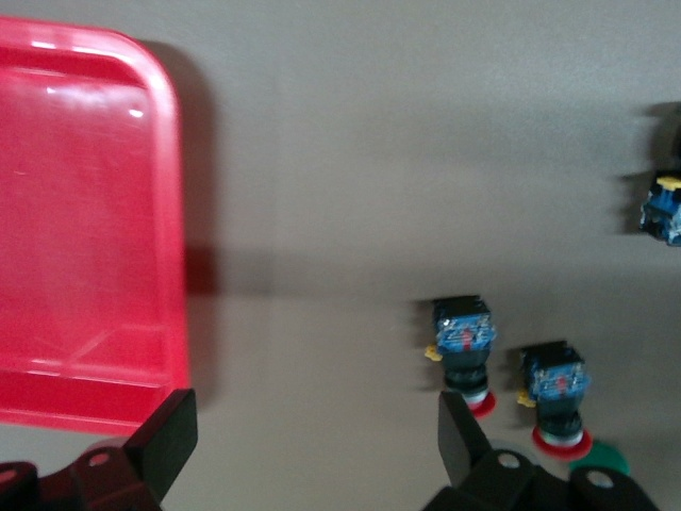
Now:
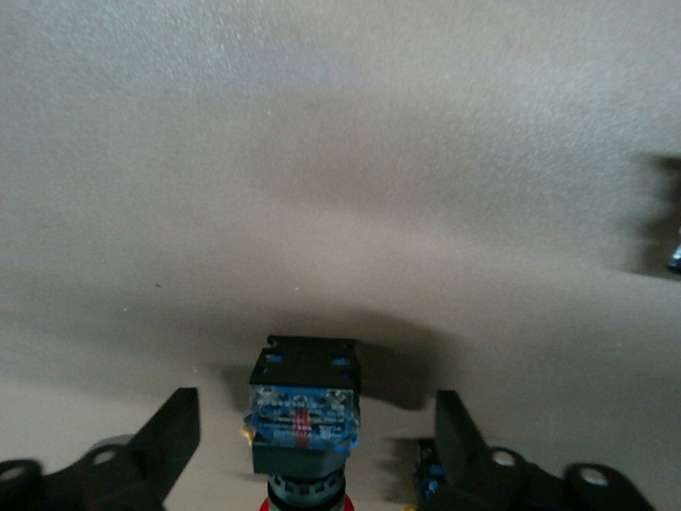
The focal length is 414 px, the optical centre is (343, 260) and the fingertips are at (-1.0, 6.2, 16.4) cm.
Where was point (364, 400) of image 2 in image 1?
[495, 319]
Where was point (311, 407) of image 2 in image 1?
[471, 327]
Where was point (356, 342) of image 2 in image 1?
[480, 294]
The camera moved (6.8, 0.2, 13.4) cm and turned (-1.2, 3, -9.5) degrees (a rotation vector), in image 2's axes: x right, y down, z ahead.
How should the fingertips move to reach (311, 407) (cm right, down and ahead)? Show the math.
Same point in image 1: (471, 327)
Lens distortion: small
With the camera's turn undone = (471, 327) rotated by (1.2, -3, 9.5) degrees = (435, 335)
Parallax in x = 435 − 311 = 124 px
Pixels from centre = 435 − 343 = 92 px
Depth = (focal length × move right − pixels from centre × move ahead) ÷ parallax = (414 × 6.8 − 92 × 13.4) ÷ 124 = (2815.2 − 1232.8) ÷ 124 = 1582.4 ÷ 124 = 12.8 cm
Right of the camera = (x − centre x) × depth ÷ focal length = (311 − 343) × 12.8 ÷ 414 = -1.0 cm
Down from the camera = (y − centre y) × depth ÷ focal length = (407 − 260) × 12.8 ÷ 414 = 4.5 cm
From the fingertips = (right, down, depth) − fingertips = (-1.0, 4.5, 12.8) − (-1.0, 6.2, 16.4) = (0.0, -1.7, -3.6) cm
Between the fingers? no
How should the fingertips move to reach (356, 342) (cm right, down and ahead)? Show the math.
Same point in image 1: (480, 294)
Lens distortion: small
With the camera's turn undone = (480, 294) rotated by (1.2, -3, 9.5) degrees = (450, 305)
Parallax in x = 450 − 356 = 94 px
Pixels from centre = 450 − 343 = 107 px
Depth = (focal length × move right − pixels from centre × move ahead) ÷ parallax = (414 × 6.8 − 107 × 13.4) ÷ 94 = (2815.2 − 1433.8) ÷ 94 = 1381.4 ÷ 94 = 14.7 cm
Right of the camera = (x − centre x) × depth ÷ focal length = (356 − 343) × 14.7 ÷ 414 = 0.5 cm
Down from the camera = (y − centre y) × depth ÷ focal length = (342 − 260) × 14.7 ÷ 414 = 2.9 cm
From the fingertips = (right, down, depth) − fingertips = (0.5, 2.9, 14.7) − (-1.0, 6.2, 16.4) = (1.5, -3.3, -1.7) cm
Between the fingers? no
